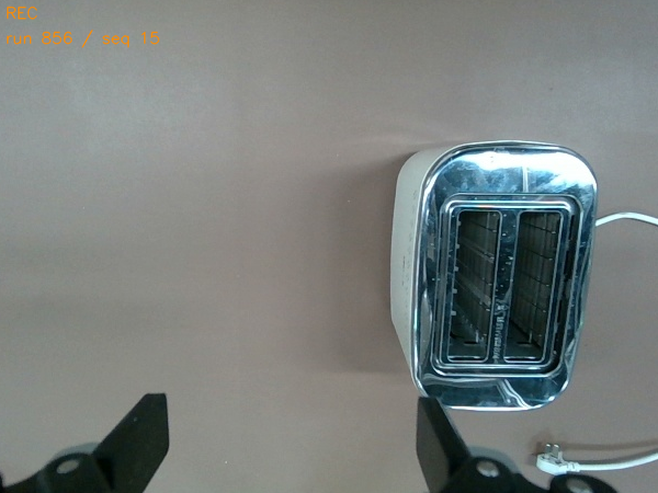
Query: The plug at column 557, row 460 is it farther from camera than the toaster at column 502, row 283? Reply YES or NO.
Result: YES
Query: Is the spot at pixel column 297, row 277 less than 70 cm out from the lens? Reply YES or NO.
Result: YES
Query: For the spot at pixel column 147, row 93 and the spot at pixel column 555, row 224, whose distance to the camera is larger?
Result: the spot at pixel column 147, row 93
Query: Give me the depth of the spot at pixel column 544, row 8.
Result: ~49.4 cm
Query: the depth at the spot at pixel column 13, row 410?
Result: ~60.3 cm
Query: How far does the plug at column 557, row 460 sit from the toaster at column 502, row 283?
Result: ~38.5 cm
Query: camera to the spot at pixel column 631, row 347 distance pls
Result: ~57.3 cm
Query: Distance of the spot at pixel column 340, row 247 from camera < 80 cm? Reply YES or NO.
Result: YES
